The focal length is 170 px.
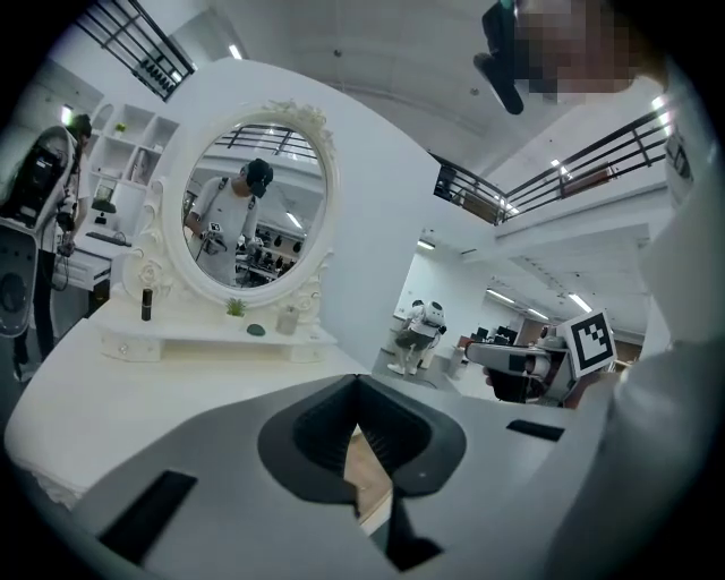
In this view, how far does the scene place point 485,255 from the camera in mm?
2889

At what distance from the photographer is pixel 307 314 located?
65.6 centimetres

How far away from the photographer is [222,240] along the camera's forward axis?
0.430 meters

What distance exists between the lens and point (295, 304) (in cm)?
59.5

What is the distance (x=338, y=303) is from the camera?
2.835ft

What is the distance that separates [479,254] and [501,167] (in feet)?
7.687

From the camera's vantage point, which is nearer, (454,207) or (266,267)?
(266,267)

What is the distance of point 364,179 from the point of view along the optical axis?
85.4 centimetres

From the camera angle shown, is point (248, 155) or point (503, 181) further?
point (503, 181)

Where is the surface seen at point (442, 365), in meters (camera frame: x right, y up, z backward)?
(1.902, -1.752, -3.559)

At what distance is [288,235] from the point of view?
577 millimetres

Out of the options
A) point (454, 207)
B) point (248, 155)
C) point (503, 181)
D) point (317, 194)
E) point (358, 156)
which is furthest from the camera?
point (503, 181)

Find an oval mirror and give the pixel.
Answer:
(244, 216)

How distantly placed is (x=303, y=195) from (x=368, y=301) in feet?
1.994

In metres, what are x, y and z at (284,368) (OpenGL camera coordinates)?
(-0.239, -0.251, -0.490)

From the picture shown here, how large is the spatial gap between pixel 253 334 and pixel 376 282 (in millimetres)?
657

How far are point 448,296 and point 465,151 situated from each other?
363.7 cm

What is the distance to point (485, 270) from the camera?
3.761 metres
